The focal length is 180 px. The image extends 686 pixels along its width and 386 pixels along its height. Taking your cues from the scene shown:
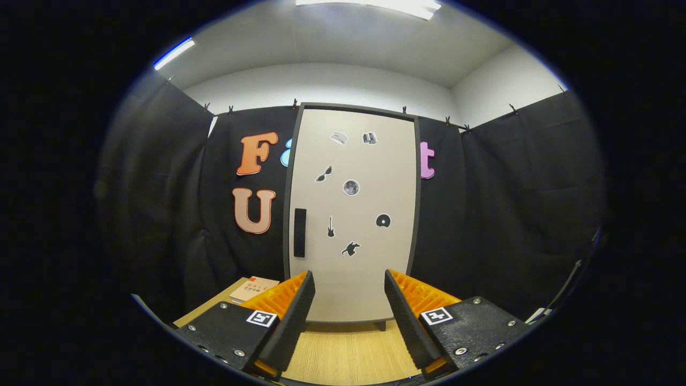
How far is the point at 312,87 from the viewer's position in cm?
105.8

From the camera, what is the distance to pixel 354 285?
0.418 metres

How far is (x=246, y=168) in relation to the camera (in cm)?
94.5

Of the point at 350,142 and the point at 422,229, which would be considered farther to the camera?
the point at 422,229

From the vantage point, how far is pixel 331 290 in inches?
16.25

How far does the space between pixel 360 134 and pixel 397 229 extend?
0.297 meters

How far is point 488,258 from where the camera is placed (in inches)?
28.22

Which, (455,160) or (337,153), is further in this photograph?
(455,160)

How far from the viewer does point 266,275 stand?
0.947 metres

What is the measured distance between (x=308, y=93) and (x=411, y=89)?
2.870ft

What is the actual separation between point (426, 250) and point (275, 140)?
1.303 metres

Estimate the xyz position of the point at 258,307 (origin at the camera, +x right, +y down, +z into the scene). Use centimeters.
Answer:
(-5.4, 7.4, 7.6)

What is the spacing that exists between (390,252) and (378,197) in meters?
0.167

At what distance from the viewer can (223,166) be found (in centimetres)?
93.7

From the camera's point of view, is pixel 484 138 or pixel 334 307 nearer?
pixel 334 307

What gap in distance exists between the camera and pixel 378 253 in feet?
1.390

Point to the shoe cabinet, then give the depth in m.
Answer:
(353,214), 0.423 m

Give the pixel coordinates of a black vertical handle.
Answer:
(299, 232)

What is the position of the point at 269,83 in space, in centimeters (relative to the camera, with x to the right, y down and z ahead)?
(-63.7, -109.4, 101.7)
